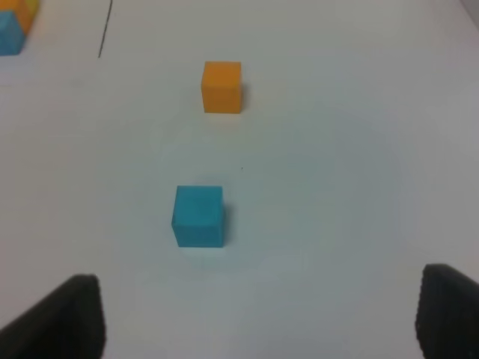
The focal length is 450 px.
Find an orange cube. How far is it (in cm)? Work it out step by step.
Position in the image: (222, 87)
Edge pixels: (222, 61), (222, 113)
Size in the image = 113 - 61 = 52 px
Real size ≈ 5.5 cm
Distance = focal length × real size / size in the image = 450 × 5.5 / 52 = 47.6 cm
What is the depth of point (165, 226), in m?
0.42
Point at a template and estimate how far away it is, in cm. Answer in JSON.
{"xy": [15, 25], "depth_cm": 57.8}
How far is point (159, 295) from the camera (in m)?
0.38
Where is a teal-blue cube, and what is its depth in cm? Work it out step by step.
Position in the image: (198, 215)
Edge pixels: (197, 185), (197, 247)
Size in the image = 247 - 185 = 62 px
Real size ≈ 5.5 cm
Distance = focal length × real size / size in the image = 450 × 5.5 / 62 = 39.9 cm
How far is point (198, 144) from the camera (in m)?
0.48
